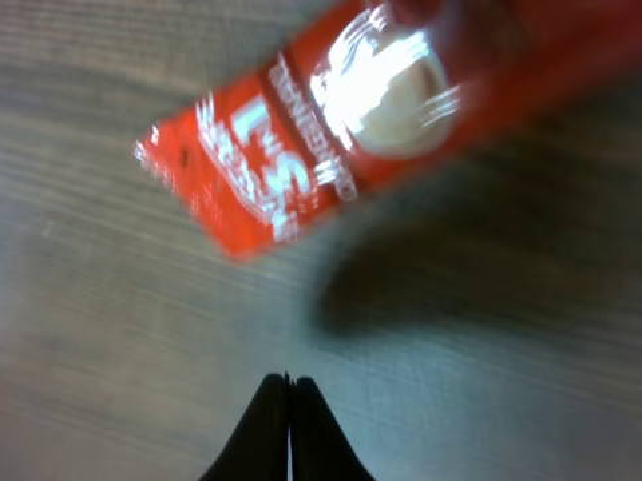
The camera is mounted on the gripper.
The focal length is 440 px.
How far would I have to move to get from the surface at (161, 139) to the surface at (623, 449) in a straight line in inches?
around 4.5 in
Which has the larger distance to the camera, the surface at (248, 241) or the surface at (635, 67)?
the surface at (248, 241)
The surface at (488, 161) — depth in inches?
around 3.0 in
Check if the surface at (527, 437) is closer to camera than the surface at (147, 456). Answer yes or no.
yes
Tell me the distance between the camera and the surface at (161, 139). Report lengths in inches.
around 3.4 in
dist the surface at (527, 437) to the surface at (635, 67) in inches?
around 3.0 in
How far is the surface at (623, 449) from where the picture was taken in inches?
around 3.7 in
